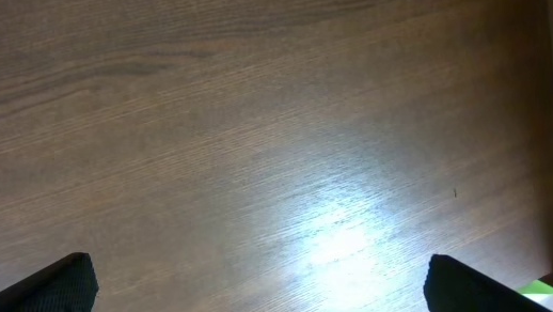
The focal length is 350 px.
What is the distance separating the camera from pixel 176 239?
322 mm

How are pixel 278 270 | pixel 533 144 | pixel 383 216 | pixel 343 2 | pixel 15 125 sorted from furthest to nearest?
pixel 533 144 > pixel 383 216 > pixel 278 270 > pixel 343 2 > pixel 15 125

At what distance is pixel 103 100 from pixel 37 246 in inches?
5.45

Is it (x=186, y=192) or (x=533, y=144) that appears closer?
(x=186, y=192)

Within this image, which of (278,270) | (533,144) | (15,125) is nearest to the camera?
(15,125)

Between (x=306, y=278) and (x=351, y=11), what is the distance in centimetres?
27.2

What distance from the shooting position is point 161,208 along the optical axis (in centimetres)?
31.3

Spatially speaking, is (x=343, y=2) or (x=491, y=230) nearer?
(x=343, y=2)

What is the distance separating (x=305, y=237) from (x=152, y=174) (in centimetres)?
16.5

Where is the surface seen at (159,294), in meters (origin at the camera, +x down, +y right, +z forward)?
(0.131, -0.111, 0.326)

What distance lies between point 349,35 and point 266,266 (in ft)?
0.793

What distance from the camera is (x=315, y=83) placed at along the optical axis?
0.333 m

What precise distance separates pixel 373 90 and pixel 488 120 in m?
0.149

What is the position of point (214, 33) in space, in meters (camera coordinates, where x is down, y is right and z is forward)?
(-0.108, -0.055, 0.298)

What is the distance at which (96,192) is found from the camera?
0.966ft

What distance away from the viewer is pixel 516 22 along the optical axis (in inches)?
15.16

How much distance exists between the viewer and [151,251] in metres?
0.317

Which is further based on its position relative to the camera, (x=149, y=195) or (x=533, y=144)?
(x=533, y=144)

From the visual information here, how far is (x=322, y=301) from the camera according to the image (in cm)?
37.9

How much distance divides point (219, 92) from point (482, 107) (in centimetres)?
29.0

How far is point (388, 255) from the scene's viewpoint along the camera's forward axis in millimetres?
392

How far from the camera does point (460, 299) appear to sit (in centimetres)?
8.2

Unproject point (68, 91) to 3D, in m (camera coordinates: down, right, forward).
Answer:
(-0.053, -0.172, 0.274)
